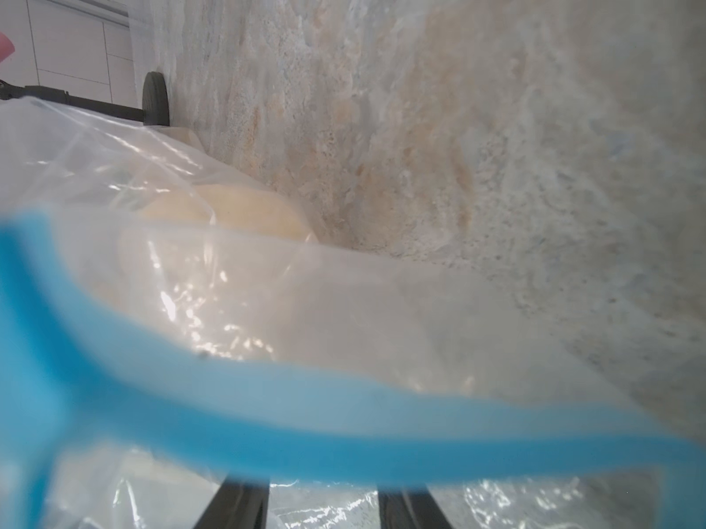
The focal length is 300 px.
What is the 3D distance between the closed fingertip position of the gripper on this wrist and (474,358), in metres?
0.060

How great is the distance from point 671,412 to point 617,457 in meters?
0.017

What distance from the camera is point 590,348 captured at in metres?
0.086

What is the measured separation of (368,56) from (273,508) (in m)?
0.235

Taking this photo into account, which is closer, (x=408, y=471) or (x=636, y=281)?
(x=636, y=281)

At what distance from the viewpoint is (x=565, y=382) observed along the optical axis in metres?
0.090

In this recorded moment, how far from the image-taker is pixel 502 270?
0.100 m

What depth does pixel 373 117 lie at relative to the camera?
0.443ft

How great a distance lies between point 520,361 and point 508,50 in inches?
3.45

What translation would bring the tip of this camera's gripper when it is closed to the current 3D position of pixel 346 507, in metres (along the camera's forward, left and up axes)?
(0.066, -0.006, -0.070)

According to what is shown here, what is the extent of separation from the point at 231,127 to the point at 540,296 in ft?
0.827

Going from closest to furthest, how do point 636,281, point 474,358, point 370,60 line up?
point 636,281
point 474,358
point 370,60

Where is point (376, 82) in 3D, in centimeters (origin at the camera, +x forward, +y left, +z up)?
(13.2, -0.9, 7.2)

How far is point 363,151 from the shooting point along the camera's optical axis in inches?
5.54

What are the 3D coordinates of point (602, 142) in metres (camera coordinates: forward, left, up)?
(0.082, -0.061, 0.028)

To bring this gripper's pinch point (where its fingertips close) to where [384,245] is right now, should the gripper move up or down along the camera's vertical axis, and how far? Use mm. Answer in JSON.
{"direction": "up", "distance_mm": 63}

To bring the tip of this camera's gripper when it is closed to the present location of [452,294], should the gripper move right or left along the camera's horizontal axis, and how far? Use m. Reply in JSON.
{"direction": "right", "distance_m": 0.046}

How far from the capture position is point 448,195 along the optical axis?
11.2 centimetres

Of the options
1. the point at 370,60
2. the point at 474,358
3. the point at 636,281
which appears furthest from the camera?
the point at 370,60

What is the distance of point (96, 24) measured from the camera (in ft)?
2.029

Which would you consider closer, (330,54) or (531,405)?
(531,405)

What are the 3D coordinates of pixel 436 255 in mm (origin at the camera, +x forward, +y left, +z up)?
(117, -31, 3)

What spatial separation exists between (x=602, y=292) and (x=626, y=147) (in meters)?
0.033

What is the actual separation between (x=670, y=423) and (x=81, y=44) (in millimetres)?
977

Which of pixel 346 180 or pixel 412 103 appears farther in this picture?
pixel 346 180

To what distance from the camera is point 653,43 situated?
0.248 ft
